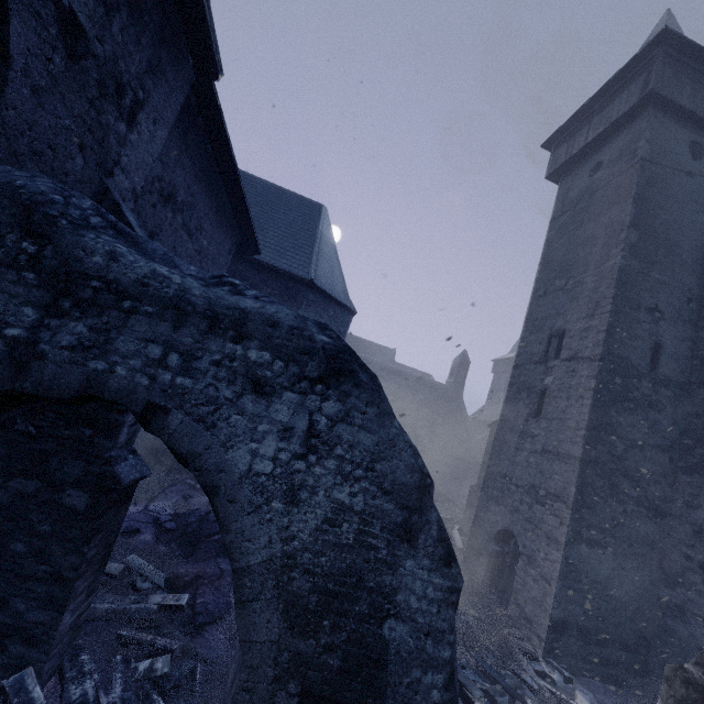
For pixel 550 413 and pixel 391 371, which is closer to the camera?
pixel 550 413

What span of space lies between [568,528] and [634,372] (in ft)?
12.8

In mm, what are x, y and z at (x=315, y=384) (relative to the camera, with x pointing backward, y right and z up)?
(-2377, -249, -219)

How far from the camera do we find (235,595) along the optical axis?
2125 millimetres

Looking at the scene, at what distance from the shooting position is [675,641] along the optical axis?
6992mm

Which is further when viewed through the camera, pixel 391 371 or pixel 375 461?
pixel 391 371

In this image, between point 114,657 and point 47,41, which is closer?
point 47,41

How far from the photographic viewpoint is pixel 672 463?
8039 mm

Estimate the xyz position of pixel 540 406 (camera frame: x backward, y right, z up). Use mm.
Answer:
(-9461, 5070, -1463)

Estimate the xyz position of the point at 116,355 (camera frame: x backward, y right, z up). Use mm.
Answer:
(-2289, -1534, -25)

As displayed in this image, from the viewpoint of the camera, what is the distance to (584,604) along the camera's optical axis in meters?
7.22

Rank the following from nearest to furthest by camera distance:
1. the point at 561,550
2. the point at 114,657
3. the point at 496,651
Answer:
the point at 114,657 < the point at 496,651 < the point at 561,550

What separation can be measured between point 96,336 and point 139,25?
3469 mm

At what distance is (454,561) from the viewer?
237cm

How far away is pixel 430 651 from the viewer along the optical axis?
215cm

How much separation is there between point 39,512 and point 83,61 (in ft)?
13.7

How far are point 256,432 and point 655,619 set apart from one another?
1013 cm

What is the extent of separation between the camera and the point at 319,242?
15.0 metres

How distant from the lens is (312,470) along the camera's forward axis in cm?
228

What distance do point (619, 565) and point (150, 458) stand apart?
1141 centimetres

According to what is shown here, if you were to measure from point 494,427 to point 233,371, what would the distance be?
46.4 ft

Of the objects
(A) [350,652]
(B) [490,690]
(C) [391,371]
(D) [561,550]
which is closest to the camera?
(A) [350,652]

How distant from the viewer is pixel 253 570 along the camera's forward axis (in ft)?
7.02
